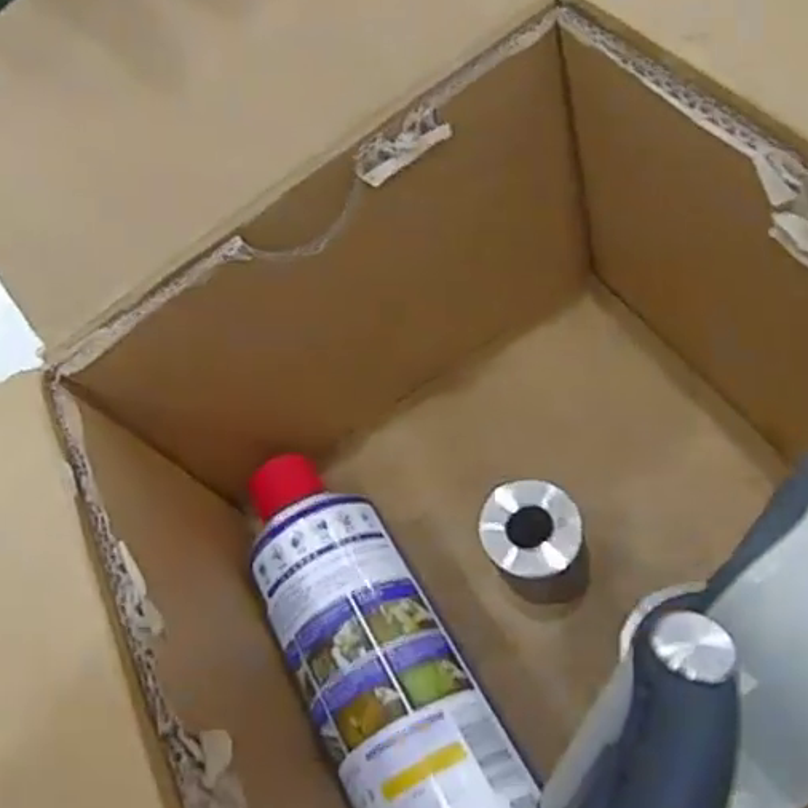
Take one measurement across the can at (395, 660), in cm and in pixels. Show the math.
Actual span ≈ 5.9 cm
Endpoints: (306, 702), (449, 635)
Apparent span = sqrt((449 - 306)^2 + (702 - 635)^2) = 158 px
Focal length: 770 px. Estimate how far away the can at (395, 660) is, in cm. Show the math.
Depth = focal length * actual span / apparent span = 770 * 5.9 / 158 = 28.8 cm
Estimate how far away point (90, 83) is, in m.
0.279
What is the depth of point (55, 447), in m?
0.258
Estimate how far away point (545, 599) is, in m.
0.313
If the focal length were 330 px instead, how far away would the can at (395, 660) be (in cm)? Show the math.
Depth = focal length * actual span / apparent span = 330 * 5.9 / 158 = 12.3 cm
